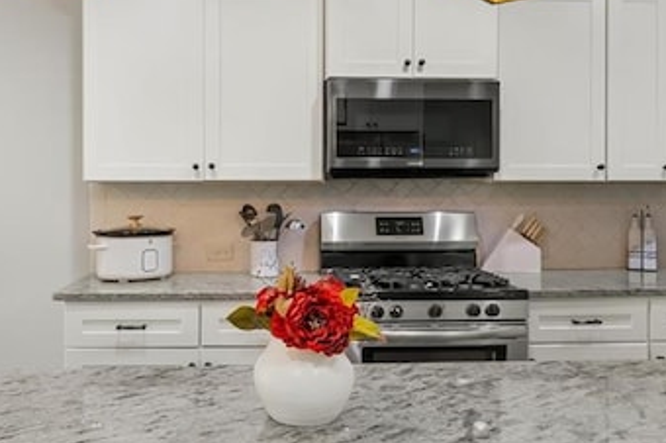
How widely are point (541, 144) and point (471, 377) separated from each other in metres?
1.88

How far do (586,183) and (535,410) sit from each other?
2454 mm

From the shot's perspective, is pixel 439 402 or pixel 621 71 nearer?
pixel 439 402

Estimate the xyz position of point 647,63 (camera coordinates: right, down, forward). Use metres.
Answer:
(1.49, -0.76, 3.43)

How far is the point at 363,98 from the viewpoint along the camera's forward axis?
3174 mm

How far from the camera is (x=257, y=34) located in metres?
3.16

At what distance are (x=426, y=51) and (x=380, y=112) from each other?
1.17ft

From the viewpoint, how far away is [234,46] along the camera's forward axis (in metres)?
3.14

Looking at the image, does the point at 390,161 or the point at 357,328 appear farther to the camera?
the point at 390,161

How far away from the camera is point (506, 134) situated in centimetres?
336

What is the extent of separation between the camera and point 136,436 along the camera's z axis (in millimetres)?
1335

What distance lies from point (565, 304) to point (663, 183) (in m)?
1.15

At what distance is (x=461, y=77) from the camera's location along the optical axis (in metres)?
3.27

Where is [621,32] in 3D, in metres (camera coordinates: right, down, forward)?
(1.37, -0.91, 3.40)

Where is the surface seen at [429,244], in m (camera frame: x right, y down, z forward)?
(0.48, 0.11, 3.60)

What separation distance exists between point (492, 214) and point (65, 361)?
7.26 ft

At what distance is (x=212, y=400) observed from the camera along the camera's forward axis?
61.4 inches

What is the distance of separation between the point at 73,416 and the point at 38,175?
89.6 inches

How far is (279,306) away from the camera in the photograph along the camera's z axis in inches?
52.5

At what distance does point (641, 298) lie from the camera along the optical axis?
3.16m
